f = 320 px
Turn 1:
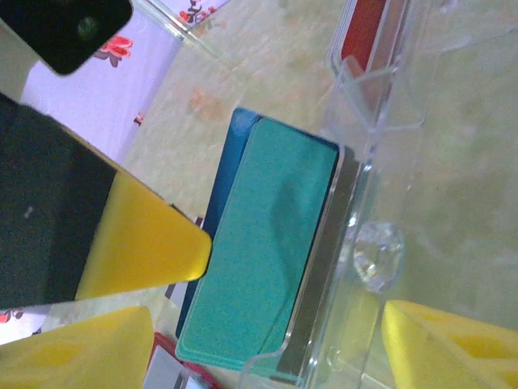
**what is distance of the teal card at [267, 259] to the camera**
11.4 centimetres

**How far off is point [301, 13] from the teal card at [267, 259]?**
33.1 centimetres

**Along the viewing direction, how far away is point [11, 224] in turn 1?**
7.9 centimetres

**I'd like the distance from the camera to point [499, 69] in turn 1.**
16.5 centimetres

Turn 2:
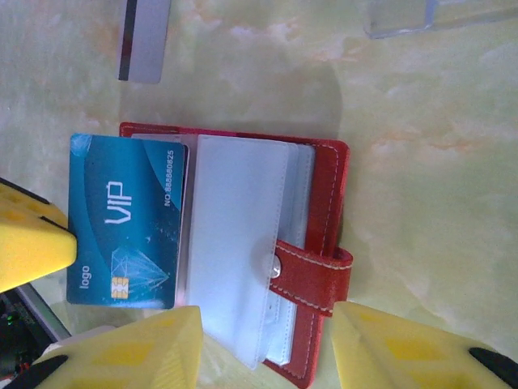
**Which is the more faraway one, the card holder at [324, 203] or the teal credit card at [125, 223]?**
The teal credit card

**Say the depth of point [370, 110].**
11.7 centimetres

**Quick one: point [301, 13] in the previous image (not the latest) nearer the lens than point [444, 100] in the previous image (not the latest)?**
No

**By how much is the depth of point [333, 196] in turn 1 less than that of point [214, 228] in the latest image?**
2.2 centimetres

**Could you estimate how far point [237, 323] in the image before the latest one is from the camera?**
11.0 centimetres

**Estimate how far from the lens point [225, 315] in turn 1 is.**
10.9 centimetres

